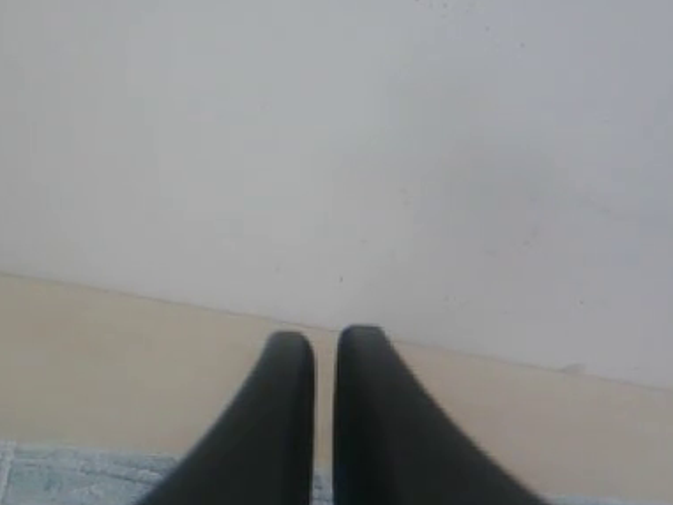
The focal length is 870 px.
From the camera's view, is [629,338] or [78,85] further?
[629,338]

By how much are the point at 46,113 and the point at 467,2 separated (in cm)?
32.4

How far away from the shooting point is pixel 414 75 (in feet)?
2.15

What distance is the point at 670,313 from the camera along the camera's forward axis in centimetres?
75.9

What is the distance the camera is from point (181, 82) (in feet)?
2.10

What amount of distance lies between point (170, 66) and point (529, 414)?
0.38m

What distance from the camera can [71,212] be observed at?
672mm

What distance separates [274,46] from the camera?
63.8 cm

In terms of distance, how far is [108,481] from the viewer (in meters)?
0.49

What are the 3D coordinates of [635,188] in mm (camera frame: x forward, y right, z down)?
(710, 242, -53)

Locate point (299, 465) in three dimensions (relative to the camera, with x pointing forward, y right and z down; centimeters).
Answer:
(8.2, -0.3, 2.0)

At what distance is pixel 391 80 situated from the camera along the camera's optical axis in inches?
25.84

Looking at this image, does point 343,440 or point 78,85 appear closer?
point 343,440

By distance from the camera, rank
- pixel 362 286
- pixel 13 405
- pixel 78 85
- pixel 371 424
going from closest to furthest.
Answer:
pixel 371 424
pixel 13 405
pixel 78 85
pixel 362 286

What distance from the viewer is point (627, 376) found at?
2.560ft

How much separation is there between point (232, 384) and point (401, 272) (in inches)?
7.15

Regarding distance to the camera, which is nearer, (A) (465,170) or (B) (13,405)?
(B) (13,405)

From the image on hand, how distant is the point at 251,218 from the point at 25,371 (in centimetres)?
20.8

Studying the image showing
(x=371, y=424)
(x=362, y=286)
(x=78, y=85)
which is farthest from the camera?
(x=362, y=286)

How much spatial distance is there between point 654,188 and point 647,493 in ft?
0.79

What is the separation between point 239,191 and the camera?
26.74 inches

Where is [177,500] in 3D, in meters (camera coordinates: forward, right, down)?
(0.073, -0.013, 0.020)

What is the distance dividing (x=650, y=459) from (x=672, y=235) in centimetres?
18.7
